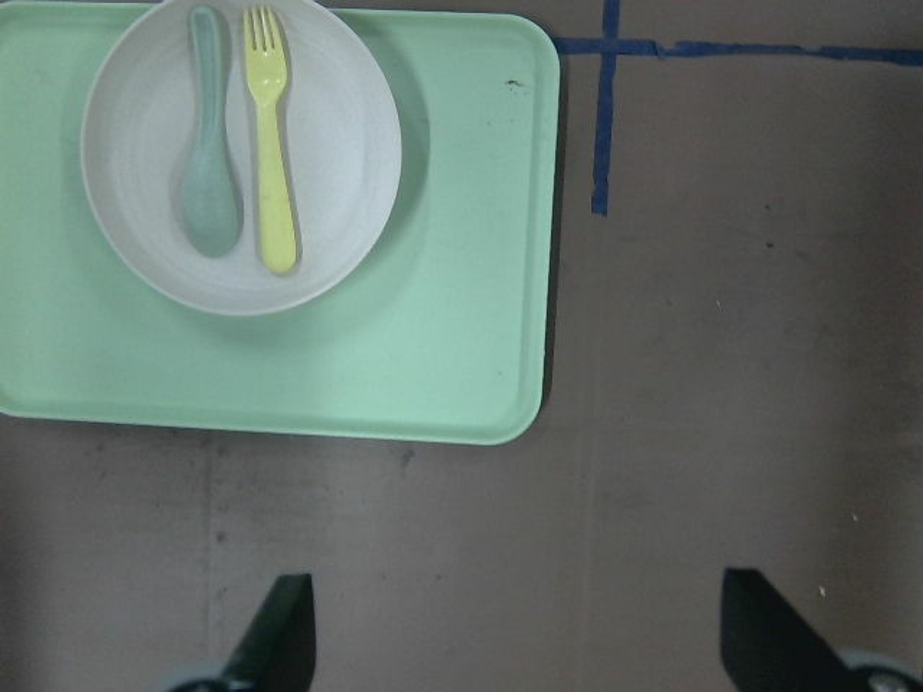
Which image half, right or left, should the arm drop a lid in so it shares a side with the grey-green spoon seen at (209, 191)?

left

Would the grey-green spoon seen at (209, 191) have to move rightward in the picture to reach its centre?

yes

